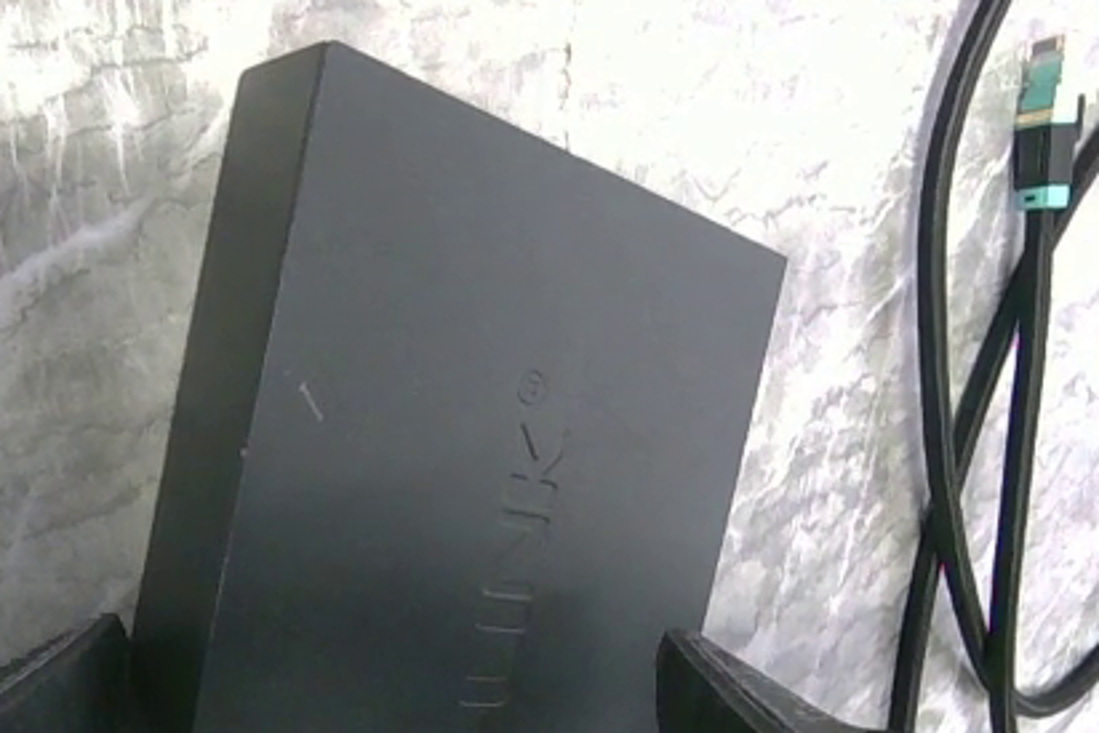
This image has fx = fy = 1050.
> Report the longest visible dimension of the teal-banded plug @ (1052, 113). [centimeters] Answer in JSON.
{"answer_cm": 4.2}
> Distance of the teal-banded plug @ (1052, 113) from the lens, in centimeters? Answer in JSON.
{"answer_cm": 26.3}
